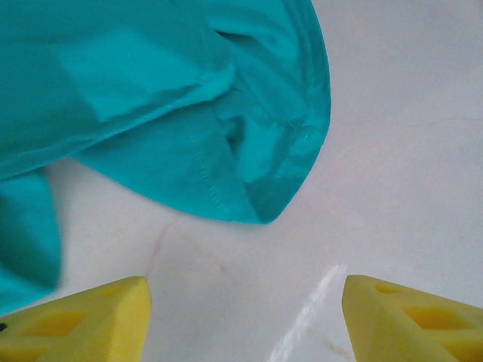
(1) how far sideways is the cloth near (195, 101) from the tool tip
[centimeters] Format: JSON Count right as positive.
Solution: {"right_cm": -2.7}
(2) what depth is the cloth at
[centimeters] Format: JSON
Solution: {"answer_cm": 15.7}
